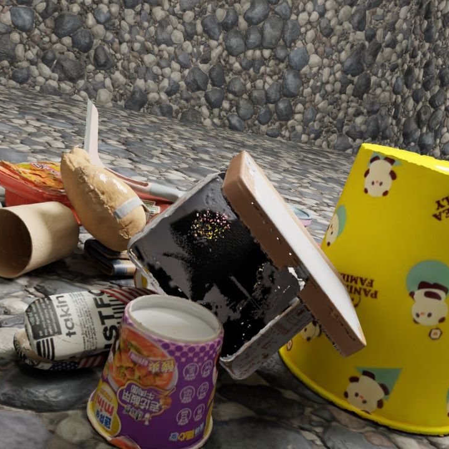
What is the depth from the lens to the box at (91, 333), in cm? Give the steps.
Opposite edges: (28, 306), (153, 293)
True span parallel to the image plane ≈ 12.3 cm
Span in pixels = sqrt((153 - 28)^2 + (306 - 293)^2) = 126 px
Focal length ≈ 570 px
Depth = focal length * true span / span in pixels = 570 * 12.3 / 126 = 55.6 cm
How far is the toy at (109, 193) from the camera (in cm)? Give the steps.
Opposite edges: (61, 160), (144, 226)
True span parallel to the image plane ≈ 14.7 cm
Span in pixels = sqrt((144 - 61)^2 + (226 - 160)^2) = 106 px
Depth = focal length * true span / span in pixels = 570 * 14.7 / 106 = 79.0 cm
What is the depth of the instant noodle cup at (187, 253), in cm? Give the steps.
Opposite edges: (129, 252), (232, 252)
True span parallel to the image plane ≈ 12.1 cm
Span in pixels = 232 - 129 = 103 px
Depth = focal length * true span / span in pixels = 570 * 12.1 / 103 = 67.0 cm
